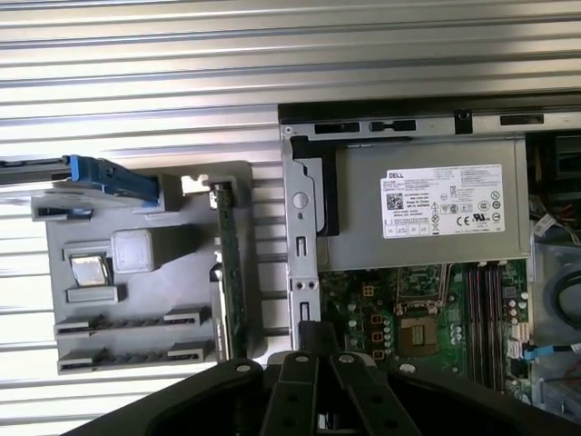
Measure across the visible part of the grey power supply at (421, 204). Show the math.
Physical size ~ 7.5 cm
Edges: (417, 143), (425, 263)
Size in pixels = sqrt((425 - 417)**2 + (263 - 143)**2) = 120 px
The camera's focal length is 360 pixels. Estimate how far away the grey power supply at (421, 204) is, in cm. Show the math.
Depth = focal length * physical size / size in pixels = 360 * 7.5 / 120 = 22.5 cm
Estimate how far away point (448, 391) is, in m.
0.094
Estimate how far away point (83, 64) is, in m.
0.375
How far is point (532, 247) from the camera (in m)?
0.373
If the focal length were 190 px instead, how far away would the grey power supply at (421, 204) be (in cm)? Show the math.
Depth = focal length * physical size / size in pixels = 190 * 7.5 / 120 = 11.9 cm
